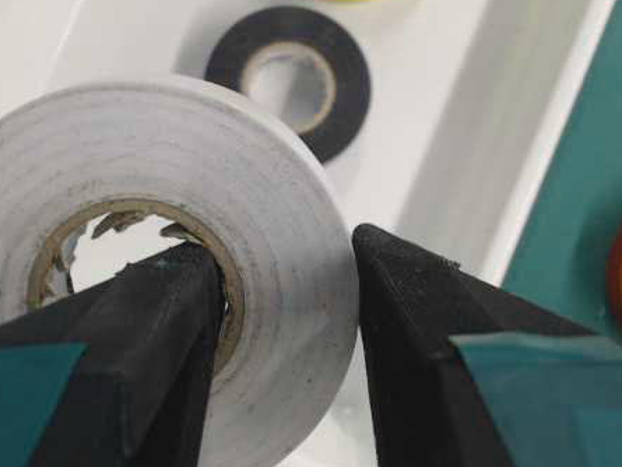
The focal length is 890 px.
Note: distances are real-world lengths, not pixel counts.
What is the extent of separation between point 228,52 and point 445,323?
254 mm

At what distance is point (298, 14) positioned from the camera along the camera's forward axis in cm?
34.8

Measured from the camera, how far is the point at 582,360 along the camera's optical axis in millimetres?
92

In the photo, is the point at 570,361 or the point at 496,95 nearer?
the point at 570,361

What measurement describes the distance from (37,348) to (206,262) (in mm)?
49

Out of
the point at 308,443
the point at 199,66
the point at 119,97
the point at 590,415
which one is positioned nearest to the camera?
the point at 590,415

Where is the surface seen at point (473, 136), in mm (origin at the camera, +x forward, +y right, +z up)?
(372, 67, 40)

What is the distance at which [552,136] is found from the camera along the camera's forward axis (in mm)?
337

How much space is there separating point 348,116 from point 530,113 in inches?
2.75

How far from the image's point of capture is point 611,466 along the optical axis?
0.077m

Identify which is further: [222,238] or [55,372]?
[222,238]

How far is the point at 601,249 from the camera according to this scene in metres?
0.376

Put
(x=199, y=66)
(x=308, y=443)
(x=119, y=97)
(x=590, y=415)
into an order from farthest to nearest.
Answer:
(x=199, y=66) → (x=308, y=443) → (x=119, y=97) → (x=590, y=415)

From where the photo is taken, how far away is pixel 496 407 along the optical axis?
0.089 m

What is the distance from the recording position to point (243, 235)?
142 millimetres

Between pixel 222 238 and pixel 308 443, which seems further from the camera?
pixel 308 443

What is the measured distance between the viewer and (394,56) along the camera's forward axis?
14.66 inches

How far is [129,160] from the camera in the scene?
0.448ft

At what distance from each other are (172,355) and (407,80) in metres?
0.277

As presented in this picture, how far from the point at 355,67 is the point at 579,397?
0.897 ft

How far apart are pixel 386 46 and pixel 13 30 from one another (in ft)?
0.494

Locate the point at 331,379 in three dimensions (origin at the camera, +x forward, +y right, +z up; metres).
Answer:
(0.151, 0.004, -0.025)

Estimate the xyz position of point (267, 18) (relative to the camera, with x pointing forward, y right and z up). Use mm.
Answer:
(347, -17, 84)
